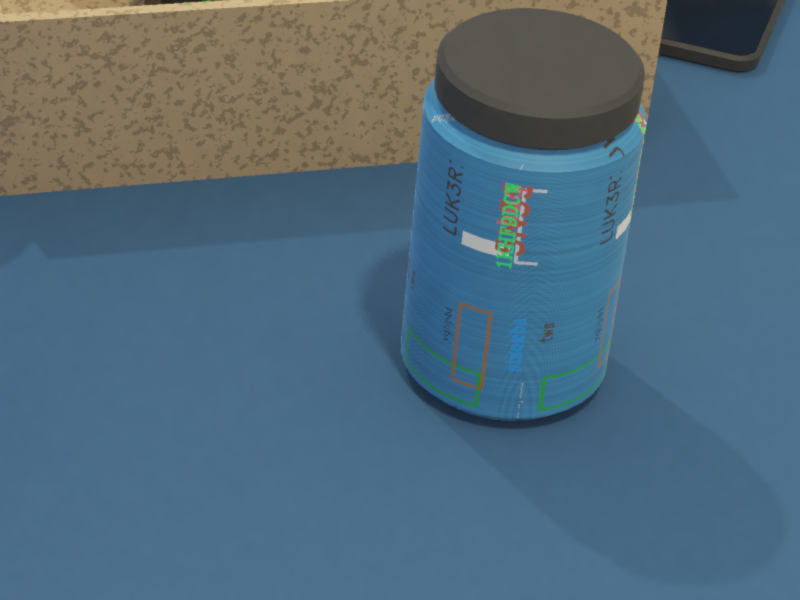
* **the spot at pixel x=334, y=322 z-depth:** 0.828 m
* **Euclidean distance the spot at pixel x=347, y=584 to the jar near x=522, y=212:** 0.129 m
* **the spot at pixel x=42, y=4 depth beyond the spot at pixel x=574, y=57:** 0.244 m
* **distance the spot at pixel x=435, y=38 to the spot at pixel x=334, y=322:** 0.126 m
